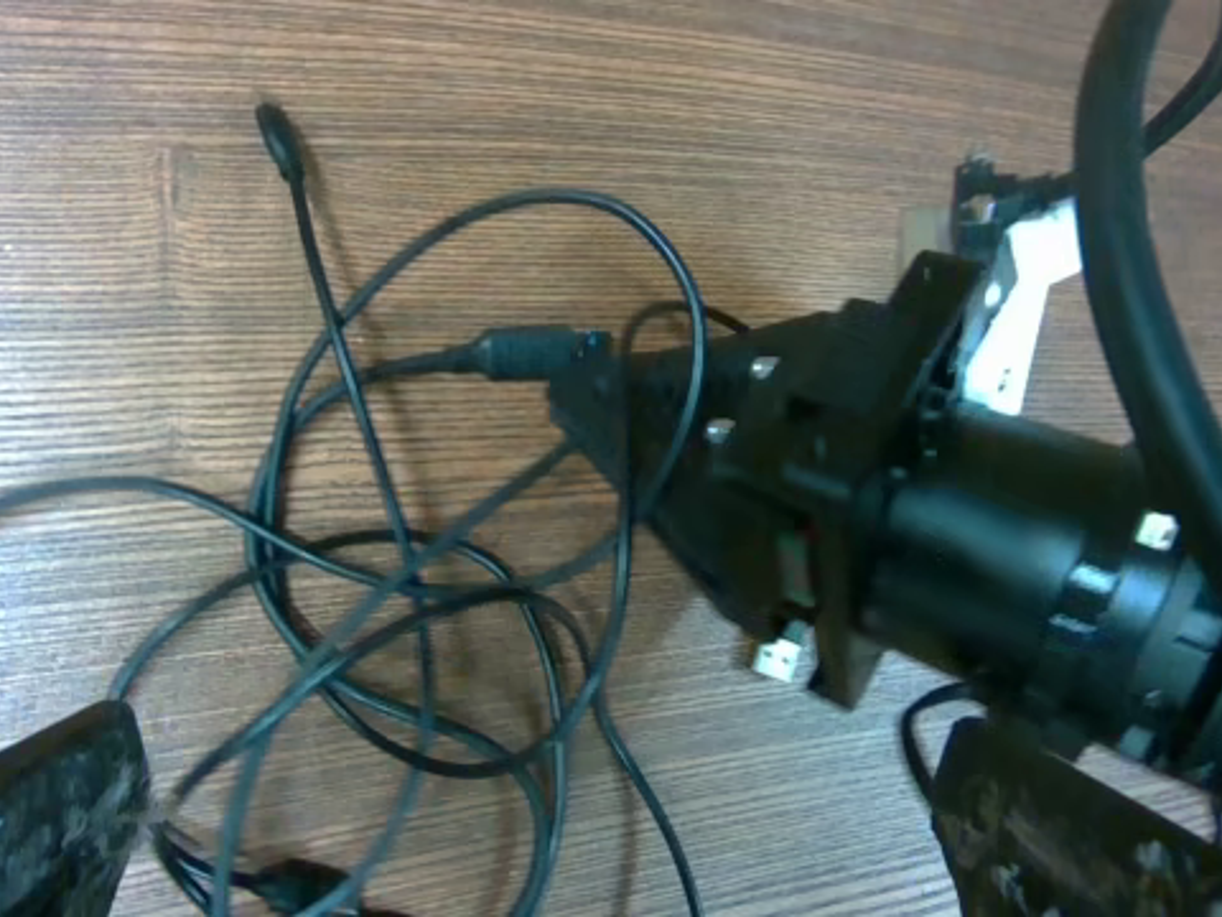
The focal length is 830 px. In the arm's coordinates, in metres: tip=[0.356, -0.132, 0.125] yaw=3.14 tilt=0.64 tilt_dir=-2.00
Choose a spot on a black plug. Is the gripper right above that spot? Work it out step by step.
Black plug: at (530, 350)
Spot straight below the gripper: (399, 638)
Gap right in the picture ≈ 0.034 m
Gap up in the picture ≈ 0.081 m
Picture right, in the arm's axes = (cos(yaw), sin(yaw)) = (cos(3.14), sin(3.14)) = (-1.000, 0.002)
Picture up, in the arm's axes = (-sin(yaw), cos(yaw)) = (-0.002, -1.000)
Move = gap right × picture right + gap up × picture up = 0.034 × (-1.000, 0.002) + 0.081 × (-0.002, -1.000) = (-0.034, -0.081) m
New position = tip + move = (0.356, -0.132) + (-0.034, -0.081) = (0.322, -0.213) m
Distance to move = √((-0.034)² + (-0.081)²) = 0.088 m
Lined up (within 0.02 m)? 0.088 ≥ 0.02, so no
